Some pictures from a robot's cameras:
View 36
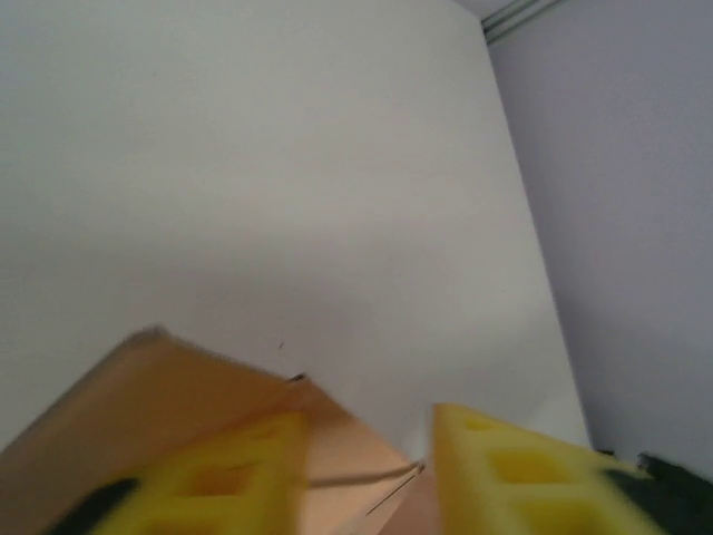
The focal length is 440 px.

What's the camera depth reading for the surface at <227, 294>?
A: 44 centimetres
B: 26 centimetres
B
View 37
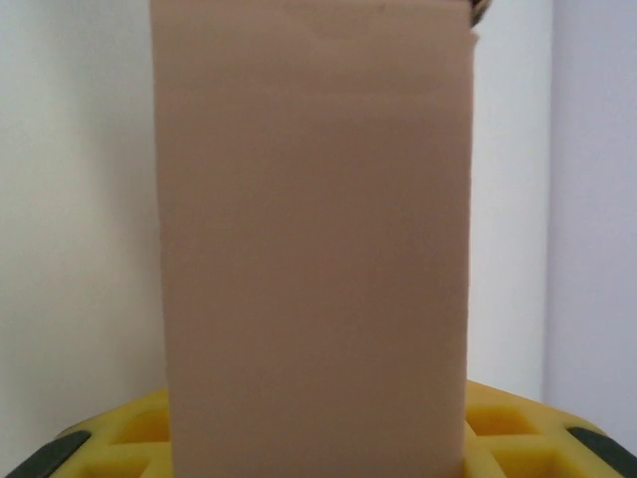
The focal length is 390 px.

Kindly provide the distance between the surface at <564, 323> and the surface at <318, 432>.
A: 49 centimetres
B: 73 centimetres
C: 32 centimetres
A
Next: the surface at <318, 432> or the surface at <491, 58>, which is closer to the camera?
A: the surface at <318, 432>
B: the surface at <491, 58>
A
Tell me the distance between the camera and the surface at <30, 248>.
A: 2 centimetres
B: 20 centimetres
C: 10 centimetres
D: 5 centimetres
C
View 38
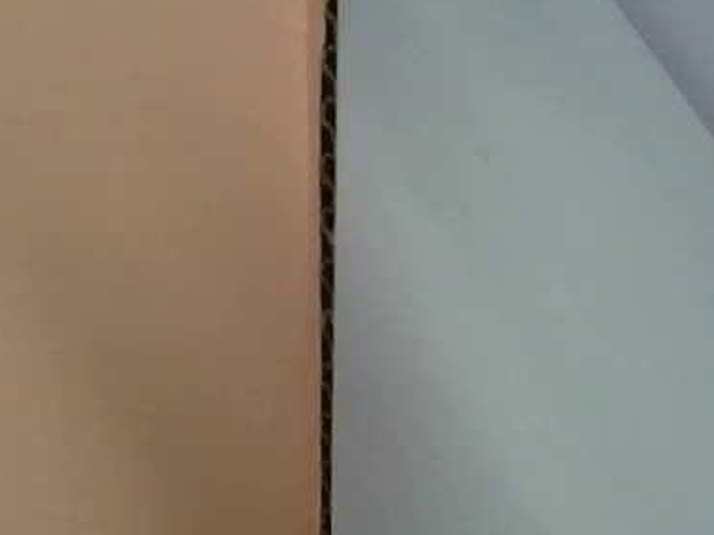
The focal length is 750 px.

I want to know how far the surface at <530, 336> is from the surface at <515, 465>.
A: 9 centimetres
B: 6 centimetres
B
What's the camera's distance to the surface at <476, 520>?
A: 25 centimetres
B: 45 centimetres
A
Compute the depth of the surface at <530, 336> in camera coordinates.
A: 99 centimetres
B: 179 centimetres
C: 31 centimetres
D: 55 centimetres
C
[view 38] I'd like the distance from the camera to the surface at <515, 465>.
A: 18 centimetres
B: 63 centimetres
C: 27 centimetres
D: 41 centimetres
C
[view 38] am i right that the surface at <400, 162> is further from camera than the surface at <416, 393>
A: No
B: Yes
B
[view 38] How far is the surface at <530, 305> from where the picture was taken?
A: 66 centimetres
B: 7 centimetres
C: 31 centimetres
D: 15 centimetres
C
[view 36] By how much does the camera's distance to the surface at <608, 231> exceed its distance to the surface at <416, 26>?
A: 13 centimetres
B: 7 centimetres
A
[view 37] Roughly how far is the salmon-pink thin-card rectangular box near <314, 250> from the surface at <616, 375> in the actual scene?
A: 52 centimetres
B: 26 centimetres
A
